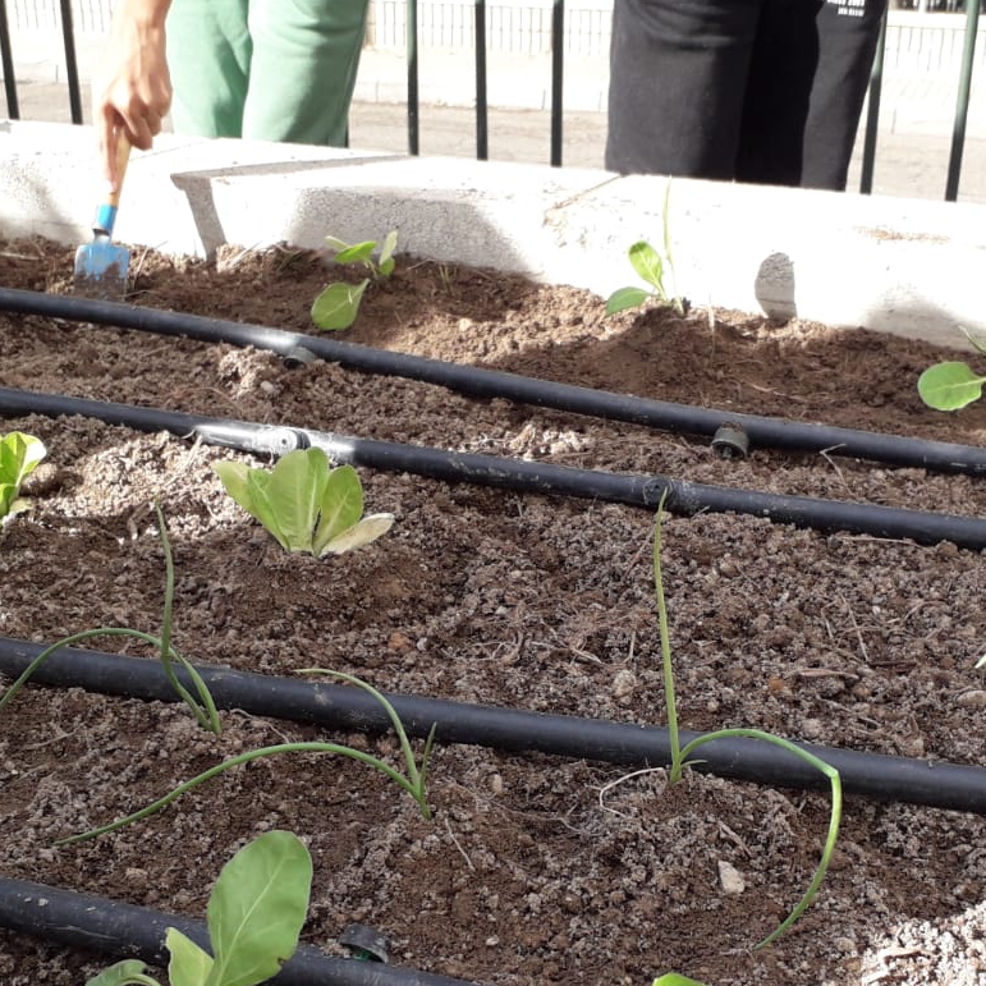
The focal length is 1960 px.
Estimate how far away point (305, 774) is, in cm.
88.7
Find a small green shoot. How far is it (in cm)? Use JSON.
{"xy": [733, 730], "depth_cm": 82.9}
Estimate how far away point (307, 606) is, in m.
0.990
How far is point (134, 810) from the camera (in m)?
0.862
